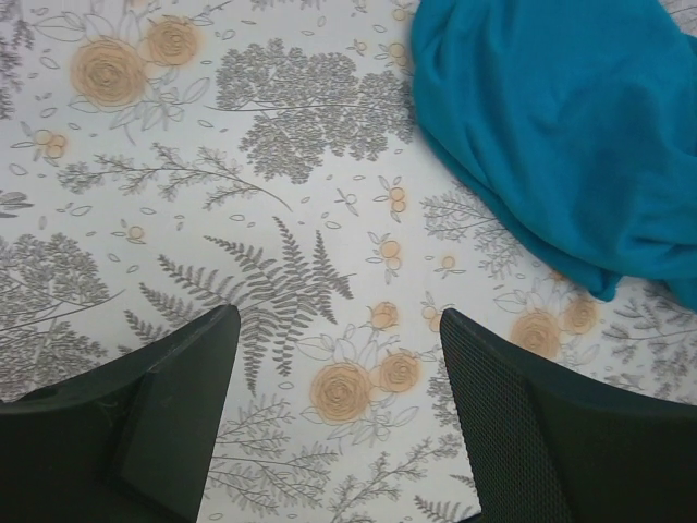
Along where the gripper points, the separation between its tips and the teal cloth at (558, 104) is 168 mm.
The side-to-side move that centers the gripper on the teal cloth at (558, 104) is 138 mm right.
